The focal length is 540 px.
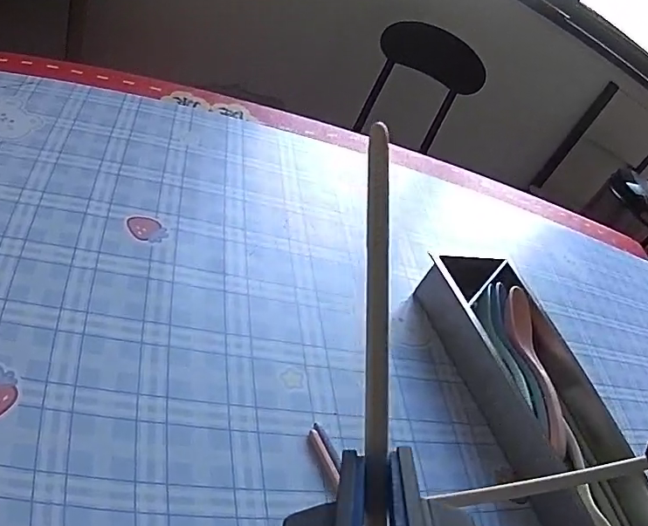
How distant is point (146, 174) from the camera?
0.400 m

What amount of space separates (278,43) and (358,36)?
0.620 feet

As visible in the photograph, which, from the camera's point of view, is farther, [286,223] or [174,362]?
[286,223]

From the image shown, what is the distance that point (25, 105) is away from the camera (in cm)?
40.3

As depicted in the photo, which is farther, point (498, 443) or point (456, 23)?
point (456, 23)

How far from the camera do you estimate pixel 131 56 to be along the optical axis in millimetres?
1130

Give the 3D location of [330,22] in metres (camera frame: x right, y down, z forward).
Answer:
(0.006, -0.566, 1.174)

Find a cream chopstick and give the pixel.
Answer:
(376, 298)

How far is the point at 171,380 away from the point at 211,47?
1.058 m

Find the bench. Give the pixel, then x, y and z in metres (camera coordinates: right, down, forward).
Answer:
(21, 298), at (-0.176, 0.015, 0.278)

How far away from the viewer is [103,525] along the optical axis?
212 millimetres

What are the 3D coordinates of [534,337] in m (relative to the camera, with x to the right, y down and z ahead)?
(0.174, 0.059, 0.419)

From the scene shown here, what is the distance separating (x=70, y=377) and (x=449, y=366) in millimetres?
262

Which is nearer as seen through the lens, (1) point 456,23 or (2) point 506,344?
(2) point 506,344

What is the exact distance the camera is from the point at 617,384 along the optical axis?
468mm

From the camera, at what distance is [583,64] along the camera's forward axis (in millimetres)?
1329

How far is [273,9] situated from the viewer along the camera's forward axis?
112.7 cm

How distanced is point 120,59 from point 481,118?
95.3cm

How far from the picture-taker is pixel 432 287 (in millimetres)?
411
